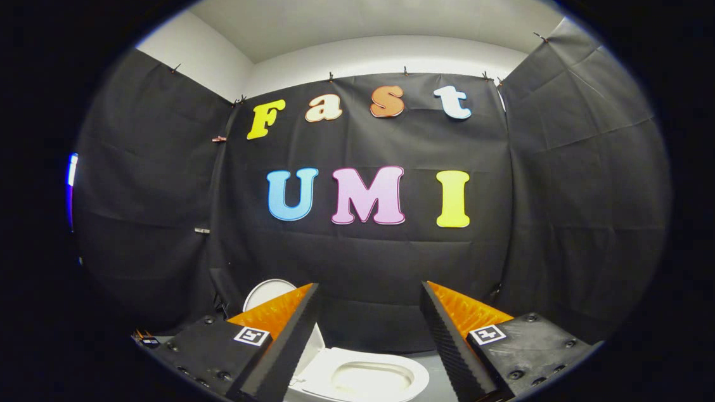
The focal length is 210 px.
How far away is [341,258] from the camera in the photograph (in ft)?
3.18

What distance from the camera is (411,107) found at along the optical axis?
1.02 meters

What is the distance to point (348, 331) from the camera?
0.89 meters

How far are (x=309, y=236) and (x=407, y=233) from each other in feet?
1.61

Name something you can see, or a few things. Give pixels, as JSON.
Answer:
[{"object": "white lid", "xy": [267, 293]}, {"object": "small white toilet", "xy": [369, 378]}]

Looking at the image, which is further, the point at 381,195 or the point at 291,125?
the point at 291,125

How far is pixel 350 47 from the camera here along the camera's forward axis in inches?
51.88

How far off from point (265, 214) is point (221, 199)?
0.49 meters

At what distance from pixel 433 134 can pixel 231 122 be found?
1.61 meters

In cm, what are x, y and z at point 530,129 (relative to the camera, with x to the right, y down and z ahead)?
(79.9, -39.3, 66.6)

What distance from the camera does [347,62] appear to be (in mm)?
1279

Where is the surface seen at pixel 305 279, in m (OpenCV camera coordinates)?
(-0.284, 0.473, 1.009)

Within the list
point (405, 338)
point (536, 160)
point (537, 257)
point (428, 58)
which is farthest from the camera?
point (428, 58)

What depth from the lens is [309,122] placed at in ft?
3.90

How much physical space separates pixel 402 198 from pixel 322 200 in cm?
40.0

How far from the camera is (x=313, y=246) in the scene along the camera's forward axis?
1021 millimetres

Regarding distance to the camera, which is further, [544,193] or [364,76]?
[364,76]

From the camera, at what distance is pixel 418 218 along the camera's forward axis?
90.3cm
